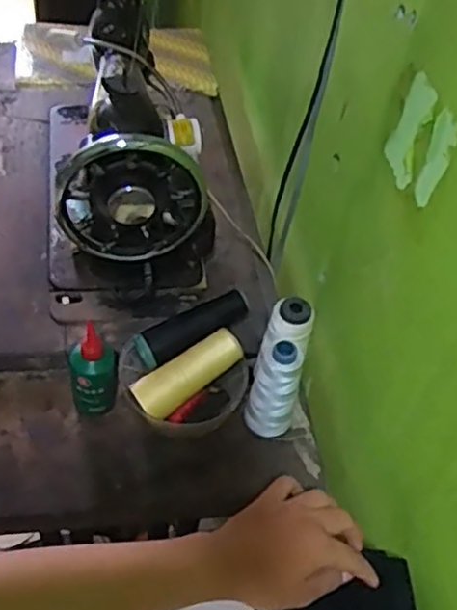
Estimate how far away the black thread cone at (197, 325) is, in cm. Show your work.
Endpoints: (138, 356), (244, 296)
Real size: about 11.8 cm
Size in pixels = sqrt((244 - 138)^2 + (356 - 296)^2) = 122 px
Focal length: about 680 px
Depth = focal length * real size / size in pixels = 680 * 11.8 / 122 = 65.8 cm
